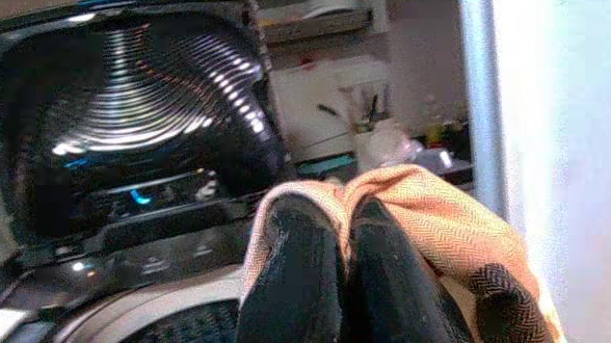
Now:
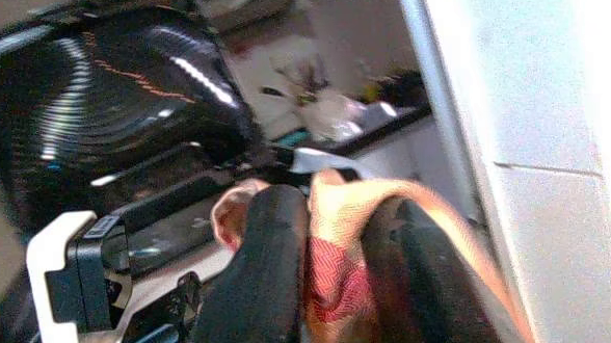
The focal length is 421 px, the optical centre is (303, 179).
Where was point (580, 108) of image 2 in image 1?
out of view
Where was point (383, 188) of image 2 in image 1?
moved
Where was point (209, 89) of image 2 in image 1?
[241, 113]
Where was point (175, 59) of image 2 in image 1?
[213, 74]
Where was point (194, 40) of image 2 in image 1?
[240, 56]
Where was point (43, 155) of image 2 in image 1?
[54, 149]
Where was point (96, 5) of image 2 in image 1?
[145, 2]
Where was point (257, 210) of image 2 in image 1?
on the gripper
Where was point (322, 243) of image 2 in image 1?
moved
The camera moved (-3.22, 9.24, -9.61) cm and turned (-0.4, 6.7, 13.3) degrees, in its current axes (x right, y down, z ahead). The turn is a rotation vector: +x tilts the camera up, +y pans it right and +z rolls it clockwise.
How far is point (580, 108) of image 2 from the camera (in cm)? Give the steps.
In image 1: out of view, so can't triangulate
Depth by eye ~ 34.6 cm
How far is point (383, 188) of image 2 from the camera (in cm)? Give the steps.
In image 1: it moved, so can't triangulate
Depth by eye ~ 9.6 cm
